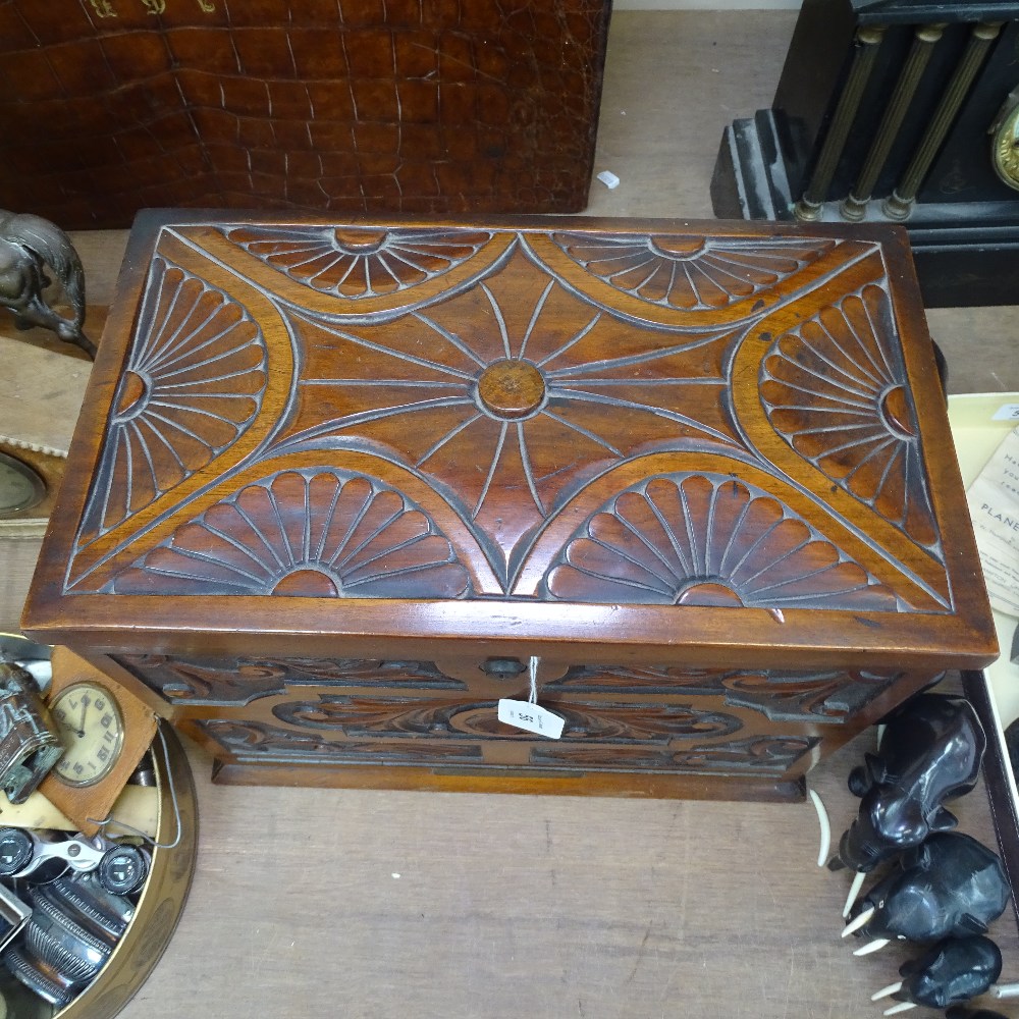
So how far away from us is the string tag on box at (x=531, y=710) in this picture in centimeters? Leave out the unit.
78.9
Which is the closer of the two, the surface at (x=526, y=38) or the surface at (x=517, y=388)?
surface at (x=517, y=388)
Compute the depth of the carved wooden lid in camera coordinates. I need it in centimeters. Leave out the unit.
76.2
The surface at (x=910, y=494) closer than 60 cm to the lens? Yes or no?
no
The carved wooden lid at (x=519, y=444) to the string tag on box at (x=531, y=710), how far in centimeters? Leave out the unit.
14.7
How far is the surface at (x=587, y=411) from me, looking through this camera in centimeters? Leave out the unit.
77.3
